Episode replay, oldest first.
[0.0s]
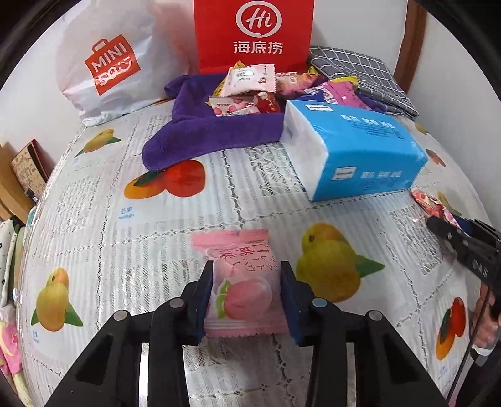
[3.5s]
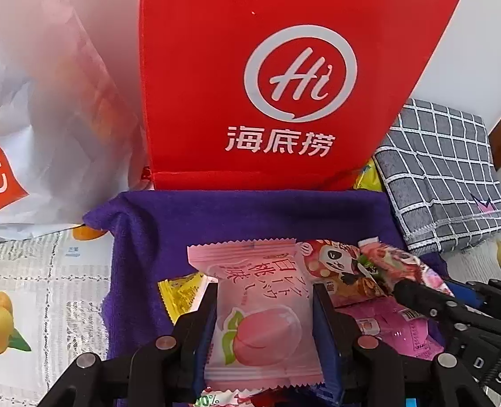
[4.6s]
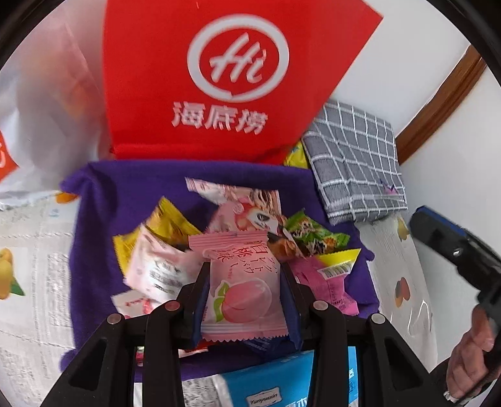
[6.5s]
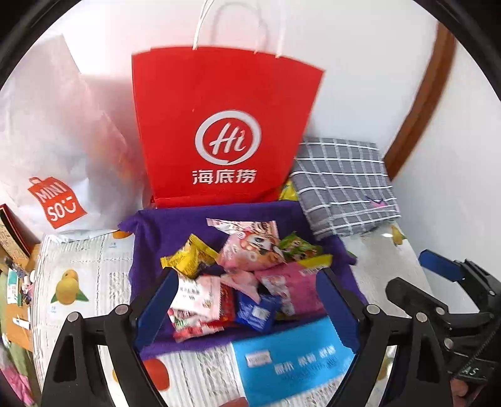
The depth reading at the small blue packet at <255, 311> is 22 centimetres.
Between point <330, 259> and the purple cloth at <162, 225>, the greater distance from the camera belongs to the purple cloth at <162, 225>.
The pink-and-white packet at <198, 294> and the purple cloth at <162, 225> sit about 14 centimetres from each other.
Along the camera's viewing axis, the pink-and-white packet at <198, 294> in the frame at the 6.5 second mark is 21 centimetres out.
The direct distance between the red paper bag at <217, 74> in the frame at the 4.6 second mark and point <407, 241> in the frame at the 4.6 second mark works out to 52 centimetres.
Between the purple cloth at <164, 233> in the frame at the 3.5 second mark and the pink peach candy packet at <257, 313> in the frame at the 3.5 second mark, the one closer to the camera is the pink peach candy packet.
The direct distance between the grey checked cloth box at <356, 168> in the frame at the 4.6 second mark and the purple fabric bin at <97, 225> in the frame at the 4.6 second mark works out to 37 centimetres.
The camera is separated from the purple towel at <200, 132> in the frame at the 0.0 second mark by 18 centimetres.
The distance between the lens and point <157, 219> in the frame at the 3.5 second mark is 24 centimetres.
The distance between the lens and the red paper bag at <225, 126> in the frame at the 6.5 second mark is 22 centimetres.
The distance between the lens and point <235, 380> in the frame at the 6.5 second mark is 19 centimetres.
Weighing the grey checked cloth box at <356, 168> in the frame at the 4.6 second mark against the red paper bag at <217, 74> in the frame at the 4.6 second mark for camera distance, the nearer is the red paper bag.
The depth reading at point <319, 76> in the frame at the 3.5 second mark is 18 centimetres.
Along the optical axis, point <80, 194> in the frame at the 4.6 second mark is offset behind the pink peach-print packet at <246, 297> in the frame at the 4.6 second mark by 6 centimetres.
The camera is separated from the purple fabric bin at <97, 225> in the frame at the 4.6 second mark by 15 centimetres.
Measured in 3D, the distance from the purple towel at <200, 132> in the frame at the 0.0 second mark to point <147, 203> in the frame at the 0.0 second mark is 9 centimetres.
